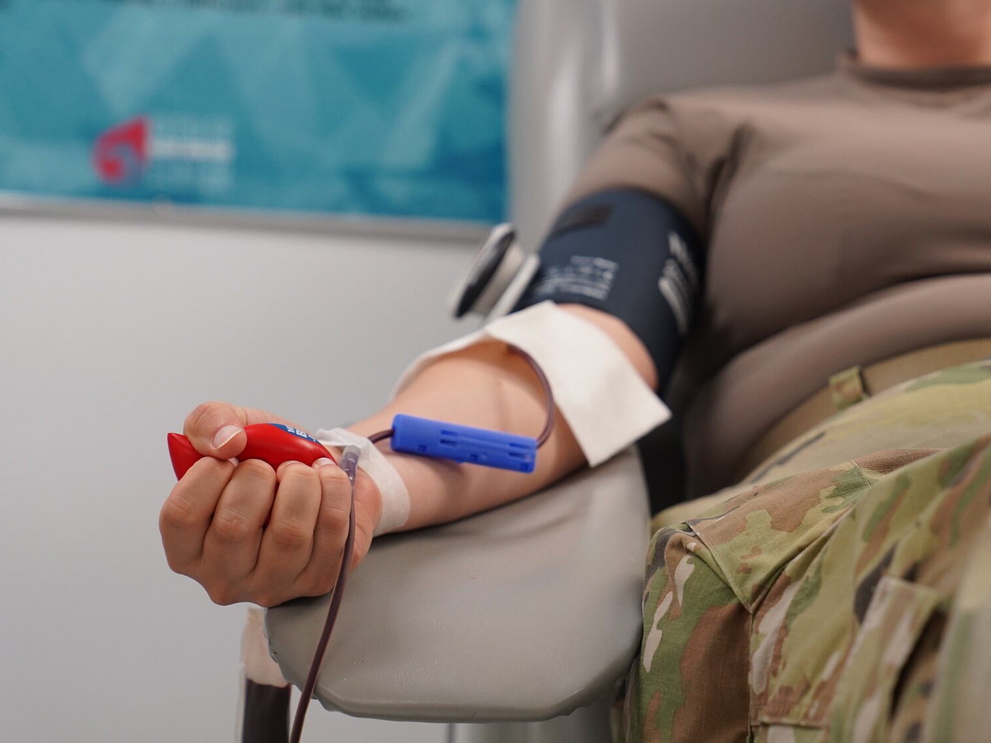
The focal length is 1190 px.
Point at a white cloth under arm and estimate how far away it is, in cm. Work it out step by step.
Location: (573, 376)
Opposite edges: (483, 328), (662, 421)
Size in the image = √((662 − 483)² + (421 − 328)²) = 202 px
Actual size ≈ 15.1 cm
Distance from the camera = focal length × actual size ÷ size in the image = 1190 × 15.1 ÷ 202 = 89.0 cm
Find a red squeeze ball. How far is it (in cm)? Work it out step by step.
Location: (256, 447)
Opposite edges: (168, 452), (328, 450)
Size in the image = √((328 − 168)² + (452 − 450)²) = 160 px
Actual size ≈ 8.5 cm
Distance from the camera = focal length × actual size ÷ size in the image = 1190 × 8.5 ÷ 160 = 63.2 cm
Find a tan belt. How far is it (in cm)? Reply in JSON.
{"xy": [932, 364], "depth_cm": 93.0}
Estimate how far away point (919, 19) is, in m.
1.23
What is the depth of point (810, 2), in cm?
136.5
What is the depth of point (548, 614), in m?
0.66
